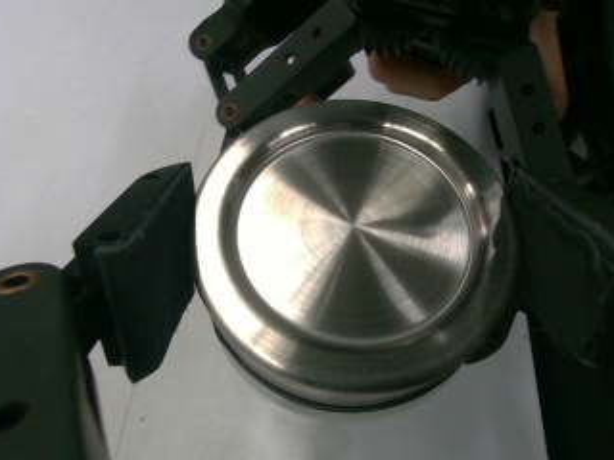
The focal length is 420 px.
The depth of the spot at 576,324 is 76 mm.
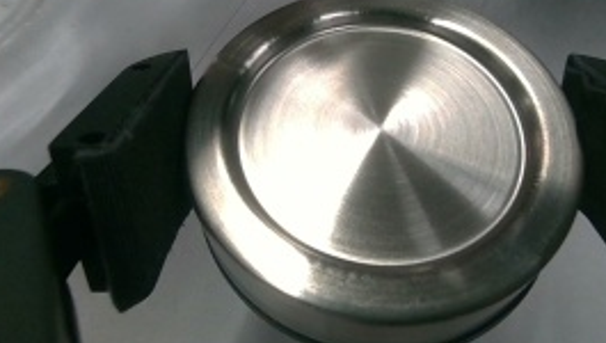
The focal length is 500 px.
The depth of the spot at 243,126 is 90 mm.
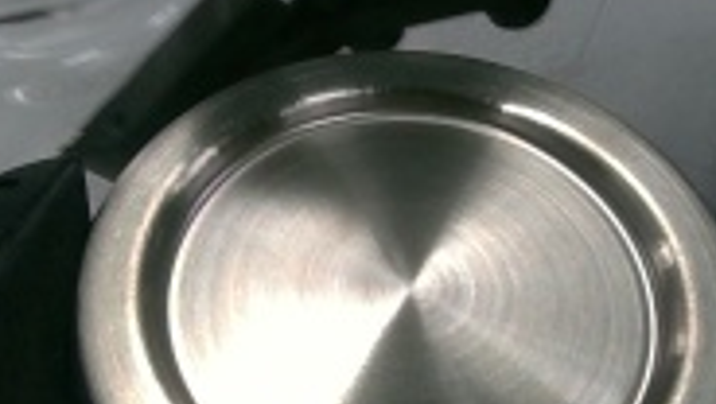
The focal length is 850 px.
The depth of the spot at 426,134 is 104 mm.
